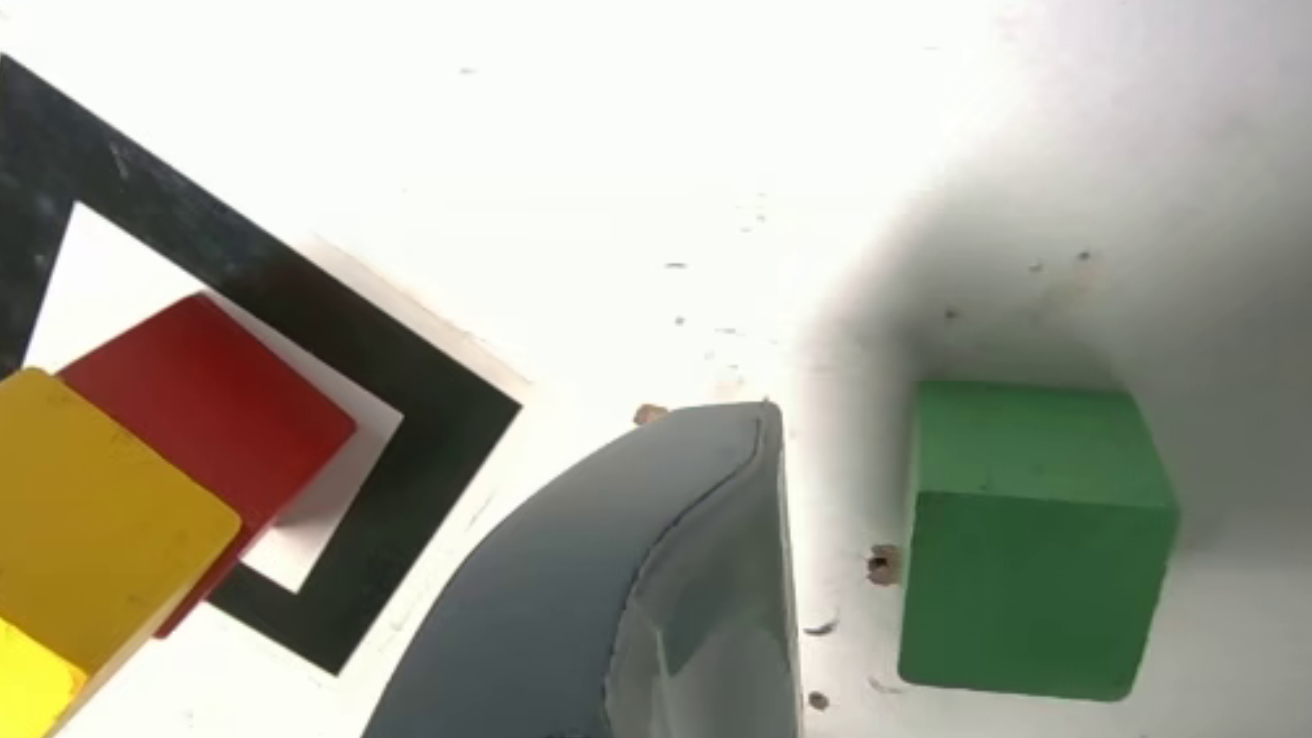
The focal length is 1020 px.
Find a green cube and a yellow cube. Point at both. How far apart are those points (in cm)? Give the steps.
Green cube: at (1034, 538), depth ≈ 15.8 cm
Yellow cube: at (61, 548), depth ≈ 14.8 cm
Gap across the image ≈ 14.5 cm
Depth gap = 15.8 - 14.8 = 1.0 cm
Total distance = √(gap across the image² + depth gap²) = √(14.5² + 1.0²) = 14.5 cm
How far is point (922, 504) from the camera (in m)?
0.157
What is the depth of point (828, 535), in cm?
21.0
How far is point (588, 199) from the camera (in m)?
0.178
